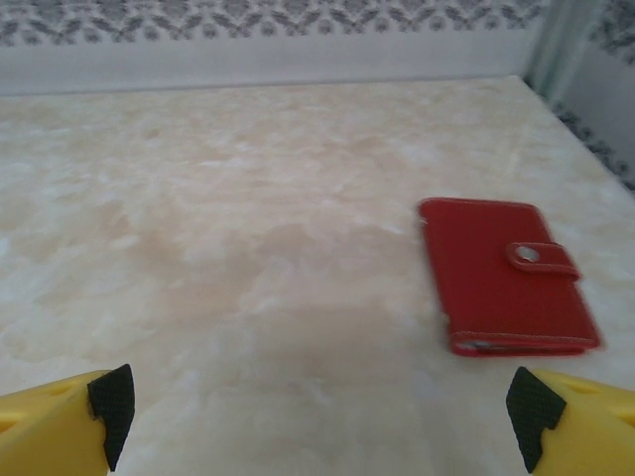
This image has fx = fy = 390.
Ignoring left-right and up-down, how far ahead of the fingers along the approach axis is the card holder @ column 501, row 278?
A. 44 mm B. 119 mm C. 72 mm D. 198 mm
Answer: B
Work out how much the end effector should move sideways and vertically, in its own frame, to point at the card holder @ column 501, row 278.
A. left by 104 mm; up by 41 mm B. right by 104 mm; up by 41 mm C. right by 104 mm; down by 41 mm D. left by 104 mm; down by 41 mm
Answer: C
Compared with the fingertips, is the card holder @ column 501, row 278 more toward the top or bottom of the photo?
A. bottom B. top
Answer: B
